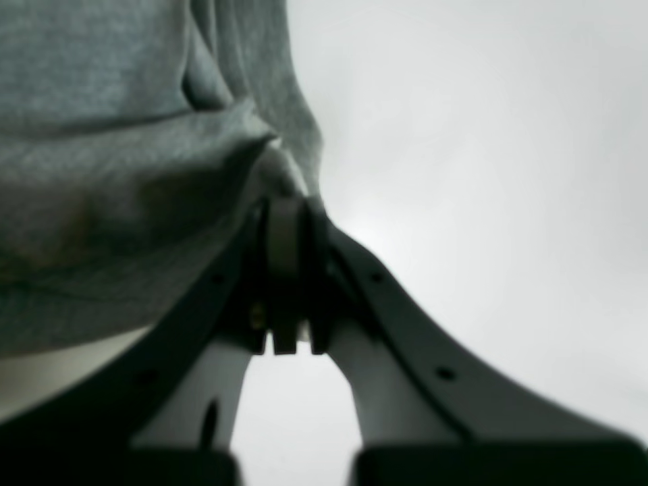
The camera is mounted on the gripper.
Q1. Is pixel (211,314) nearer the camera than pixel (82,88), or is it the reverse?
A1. Pixel (211,314)

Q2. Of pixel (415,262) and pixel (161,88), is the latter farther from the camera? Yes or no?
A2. No

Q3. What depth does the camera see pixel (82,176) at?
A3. 11.5 cm

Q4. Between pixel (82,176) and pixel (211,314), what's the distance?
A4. 8.1 cm

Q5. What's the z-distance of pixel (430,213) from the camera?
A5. 21.1 cm

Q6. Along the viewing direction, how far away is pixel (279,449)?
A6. 18.9 cm

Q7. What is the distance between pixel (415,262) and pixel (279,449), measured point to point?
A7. 12.3 cm

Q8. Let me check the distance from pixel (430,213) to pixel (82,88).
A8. 17.2 cm

